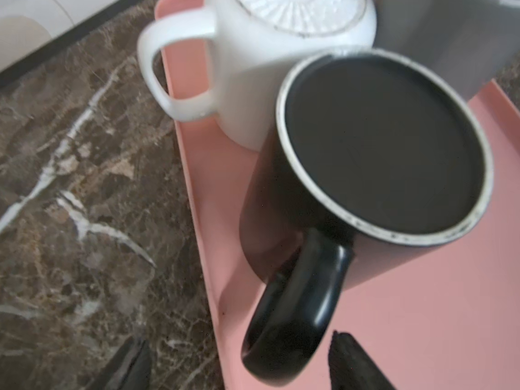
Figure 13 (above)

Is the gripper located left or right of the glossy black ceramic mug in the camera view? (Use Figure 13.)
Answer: left
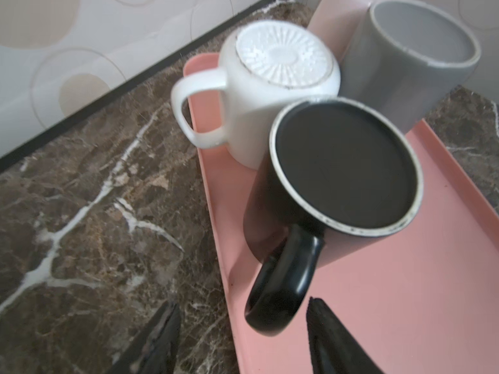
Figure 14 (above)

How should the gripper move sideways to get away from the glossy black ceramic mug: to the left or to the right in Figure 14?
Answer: left
